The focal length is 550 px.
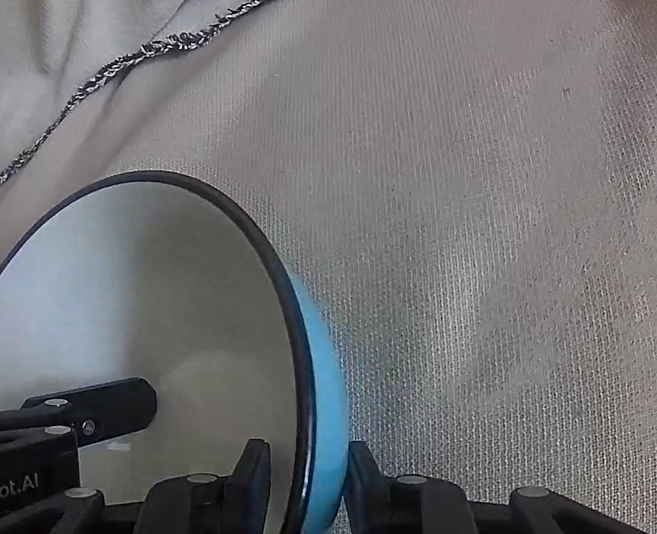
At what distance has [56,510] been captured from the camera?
0.250 ft

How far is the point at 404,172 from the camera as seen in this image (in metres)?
0.19

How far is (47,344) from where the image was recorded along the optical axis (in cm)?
15.5

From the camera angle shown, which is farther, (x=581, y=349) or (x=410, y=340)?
(x=410, y=340)

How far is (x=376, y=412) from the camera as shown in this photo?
6.26 inches

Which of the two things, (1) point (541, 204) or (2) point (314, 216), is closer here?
(1) point (541, 204)

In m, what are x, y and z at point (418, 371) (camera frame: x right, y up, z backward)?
(0.026, -0.030, -0.159)

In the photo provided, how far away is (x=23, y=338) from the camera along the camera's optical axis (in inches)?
5.93

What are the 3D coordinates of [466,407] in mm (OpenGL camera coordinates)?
(39, -39, -149)

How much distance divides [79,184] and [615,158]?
247mm

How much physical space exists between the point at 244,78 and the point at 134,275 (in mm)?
126

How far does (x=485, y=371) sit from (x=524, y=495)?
66 mm

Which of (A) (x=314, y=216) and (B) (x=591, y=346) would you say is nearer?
(B) (x=591, y=346)

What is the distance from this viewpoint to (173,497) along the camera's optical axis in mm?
84

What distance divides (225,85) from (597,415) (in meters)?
0.20

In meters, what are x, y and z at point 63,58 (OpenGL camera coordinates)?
(-0.160, 0.132, -0.296)

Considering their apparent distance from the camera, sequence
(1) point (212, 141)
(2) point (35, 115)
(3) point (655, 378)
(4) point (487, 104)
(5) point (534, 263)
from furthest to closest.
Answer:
(2) point (35, 115) → (1) point (212, 141) → (4) point (487, 104) → (5) point (534, 263) → (3) point (655, 378)

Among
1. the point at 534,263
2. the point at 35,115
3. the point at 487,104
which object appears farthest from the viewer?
the point at 35,115

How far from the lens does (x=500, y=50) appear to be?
7.55 inches

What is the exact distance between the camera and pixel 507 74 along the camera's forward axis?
0.612 ft

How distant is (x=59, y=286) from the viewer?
0.501ft

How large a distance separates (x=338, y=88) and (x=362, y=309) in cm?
9.5

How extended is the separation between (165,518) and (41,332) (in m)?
0.10
